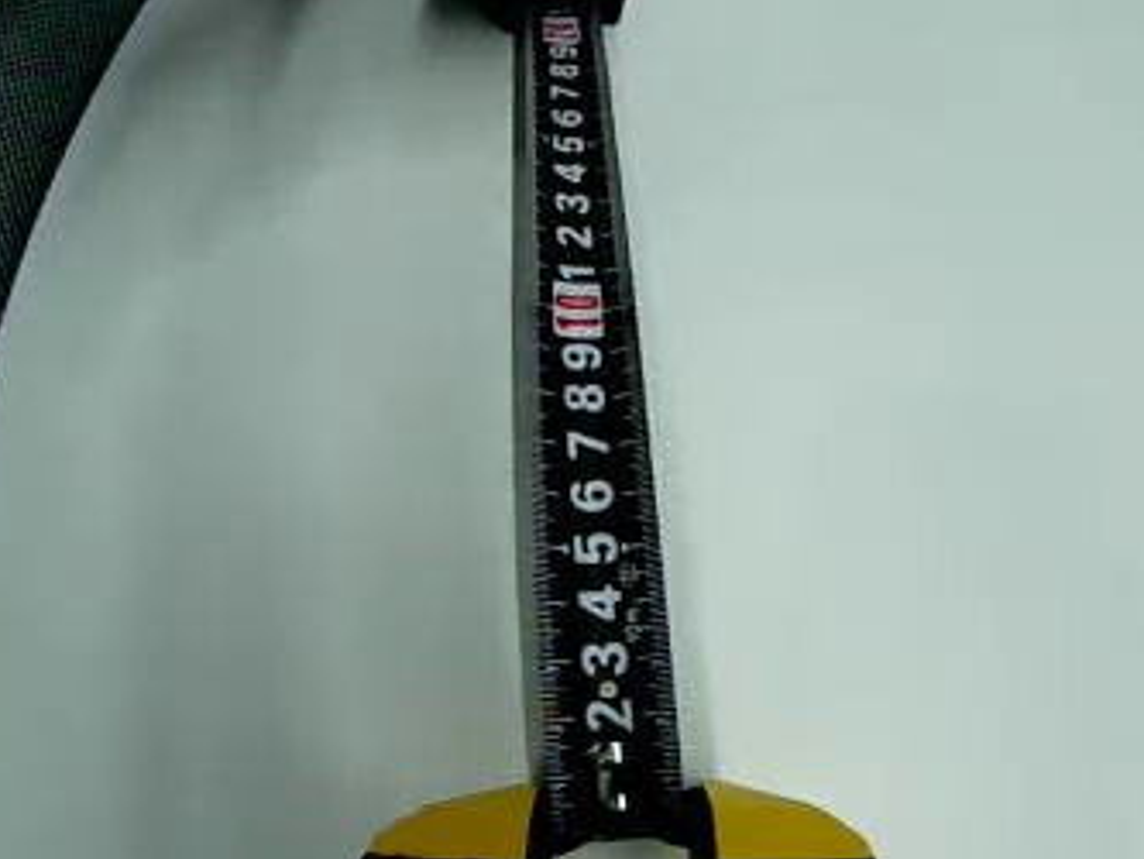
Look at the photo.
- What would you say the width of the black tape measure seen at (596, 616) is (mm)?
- Roughly 23 millimeters.
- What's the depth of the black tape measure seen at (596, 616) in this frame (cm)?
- It's roughly 11.8 centimeters from the lens.
